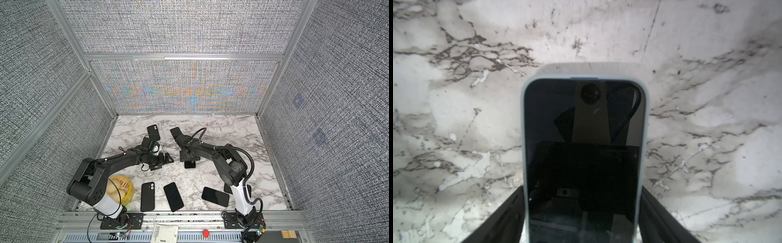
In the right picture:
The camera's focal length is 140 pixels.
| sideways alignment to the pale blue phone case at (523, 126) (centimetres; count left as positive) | 3.4 |
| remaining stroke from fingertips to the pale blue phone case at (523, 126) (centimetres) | 0.9 |
